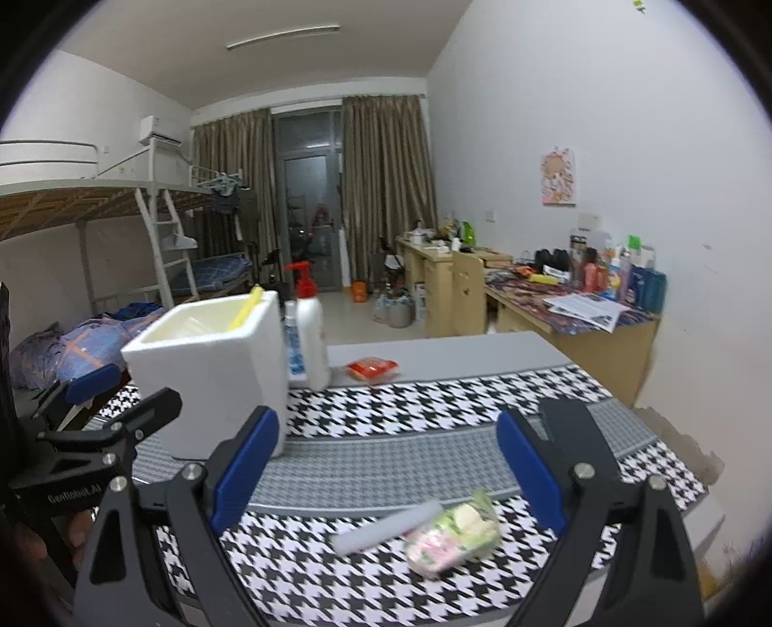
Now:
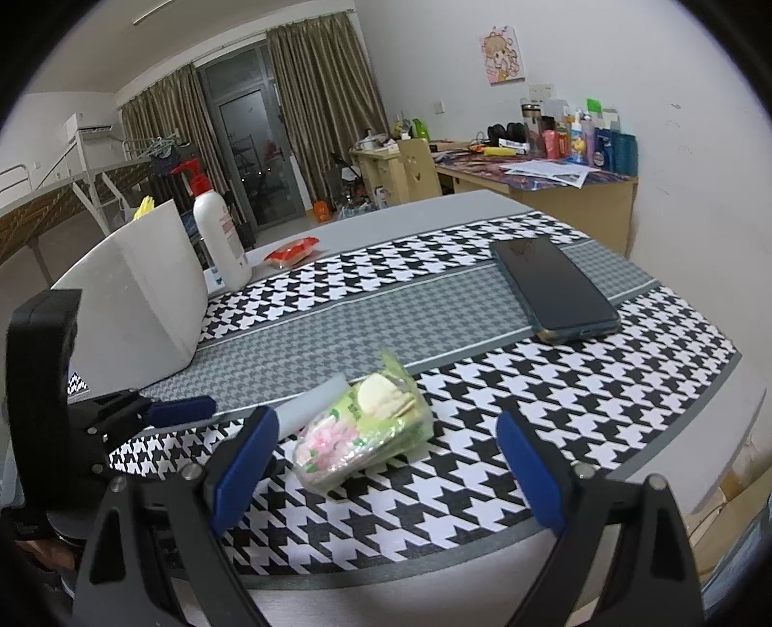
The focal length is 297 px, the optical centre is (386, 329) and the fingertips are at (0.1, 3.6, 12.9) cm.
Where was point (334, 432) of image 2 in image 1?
[441, 540]
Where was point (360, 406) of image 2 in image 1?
[458, 525]
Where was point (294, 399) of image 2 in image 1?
[398, 511]
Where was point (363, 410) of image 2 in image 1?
[461, 528]
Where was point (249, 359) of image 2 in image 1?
[346, 468]
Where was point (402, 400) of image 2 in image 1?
[488, 524]
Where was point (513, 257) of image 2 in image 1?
[556, 417]
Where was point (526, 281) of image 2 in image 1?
[561, 438]
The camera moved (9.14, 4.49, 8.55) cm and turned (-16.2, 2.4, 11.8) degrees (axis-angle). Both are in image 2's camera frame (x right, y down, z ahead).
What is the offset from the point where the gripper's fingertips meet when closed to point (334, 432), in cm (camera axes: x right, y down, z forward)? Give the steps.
Same point in image 1: (441, 540)
Lens distortion: too large to triangulate
Estimated depth ≈ 15.2 cm
Right of the camera ≈ -2.8 cm
Down from the camera ≈ 5.6 cm
From the fingertips = (right, down, depth) − fingertips = (-2.8, 5.6, 15.2) − (0.1, 3.6, 12.9) = (-2.9, 2.0, 2.3) cm
Would closing now pinch that exact spot? no
